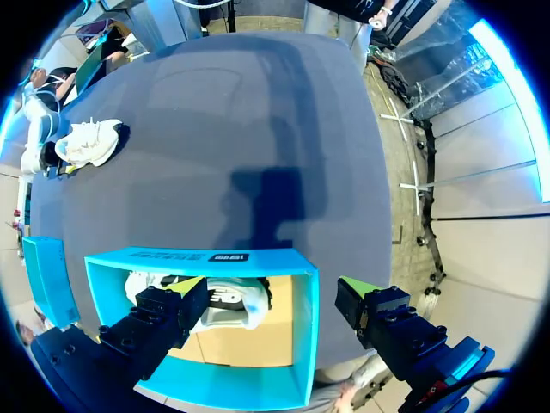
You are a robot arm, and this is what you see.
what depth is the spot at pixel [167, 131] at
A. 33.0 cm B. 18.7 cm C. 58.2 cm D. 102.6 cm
A.

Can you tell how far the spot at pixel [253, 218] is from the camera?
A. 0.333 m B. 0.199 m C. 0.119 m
A.

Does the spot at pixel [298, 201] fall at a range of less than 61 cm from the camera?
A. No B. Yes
B.

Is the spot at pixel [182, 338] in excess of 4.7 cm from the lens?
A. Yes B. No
A.

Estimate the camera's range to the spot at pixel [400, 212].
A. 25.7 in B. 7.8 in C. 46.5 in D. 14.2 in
C.

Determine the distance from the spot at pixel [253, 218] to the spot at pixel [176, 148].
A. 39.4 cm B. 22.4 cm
B.

